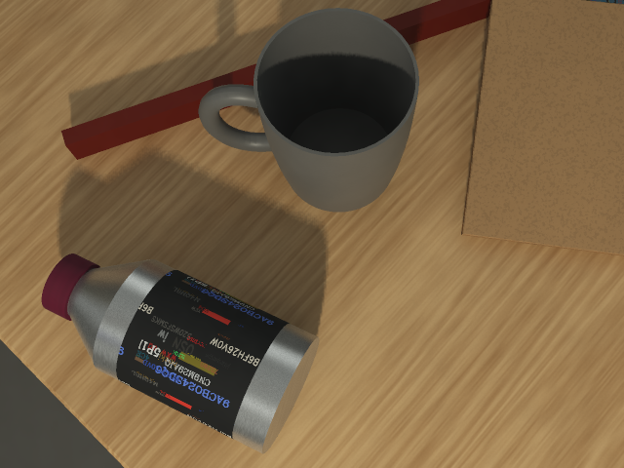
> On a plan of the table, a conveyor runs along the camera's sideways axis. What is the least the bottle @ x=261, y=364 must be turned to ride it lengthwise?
around 26 degrees
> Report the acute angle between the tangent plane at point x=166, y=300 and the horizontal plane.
around 22 degrees
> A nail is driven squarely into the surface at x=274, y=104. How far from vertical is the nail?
around 86 degrees
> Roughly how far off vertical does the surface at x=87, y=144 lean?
around 0 degrees
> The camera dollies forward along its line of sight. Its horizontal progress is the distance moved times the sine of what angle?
around 18 degrees
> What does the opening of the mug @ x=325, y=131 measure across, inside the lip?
around 7.0 cm
